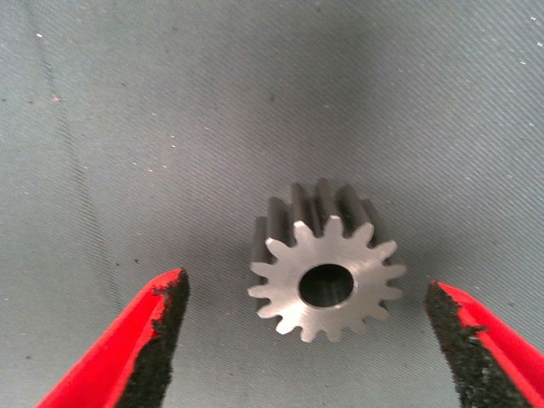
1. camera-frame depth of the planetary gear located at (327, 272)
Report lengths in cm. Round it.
10
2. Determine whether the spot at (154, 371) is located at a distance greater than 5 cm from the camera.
Yes.
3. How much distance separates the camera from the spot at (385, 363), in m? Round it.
0.14
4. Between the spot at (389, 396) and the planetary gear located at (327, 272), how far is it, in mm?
91
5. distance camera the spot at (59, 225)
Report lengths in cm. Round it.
11
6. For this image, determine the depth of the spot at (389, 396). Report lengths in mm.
147
